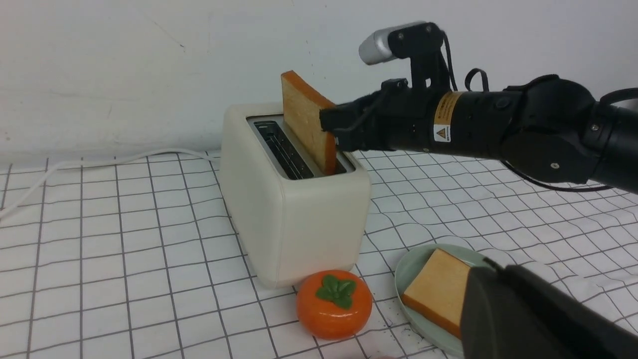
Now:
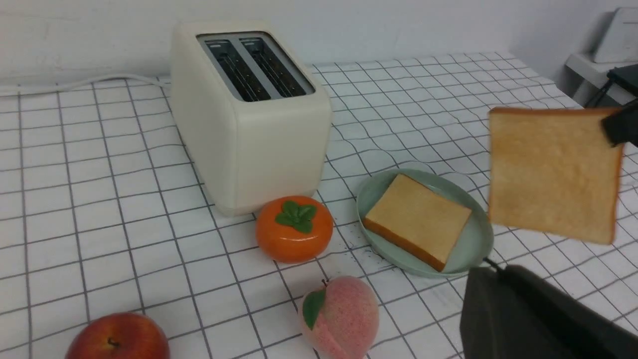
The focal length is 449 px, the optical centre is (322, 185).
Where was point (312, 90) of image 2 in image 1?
[352, 169]
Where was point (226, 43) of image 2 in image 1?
[273, 124]
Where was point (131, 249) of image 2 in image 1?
[178, 320]
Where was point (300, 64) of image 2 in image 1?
hidden
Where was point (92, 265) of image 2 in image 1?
[141, 334]
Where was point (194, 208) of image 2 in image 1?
[237, 279]
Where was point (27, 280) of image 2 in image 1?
[81, 347]
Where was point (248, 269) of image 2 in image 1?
[288, 345]
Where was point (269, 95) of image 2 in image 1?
[312, 173]
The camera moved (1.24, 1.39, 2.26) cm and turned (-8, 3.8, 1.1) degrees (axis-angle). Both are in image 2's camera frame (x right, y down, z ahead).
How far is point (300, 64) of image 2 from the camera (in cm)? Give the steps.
In image 1: hidden, so can't triangulate
Estimated depth ≈ 52.3 cm
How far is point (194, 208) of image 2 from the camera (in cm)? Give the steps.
In image 1: (237, 279)
Lens distortion: small
Corrected for the turn = (237, 279) rotated by (8, -3.8, -1.1) degrees = (209, 218)
Parallax in x = 209 − 194 = 15 px
Pixels from centre = 209 − 322 = -113 px
Depth = (focal length × move right − pixels from centre × move ahead) ÷ parallax = (449 × 1.24 − (-113) × 2.26) ÷ 15 = (556.76 − (-255.38)) ÷ 15 = 812.14 ÷ 15 = 54.1 cm
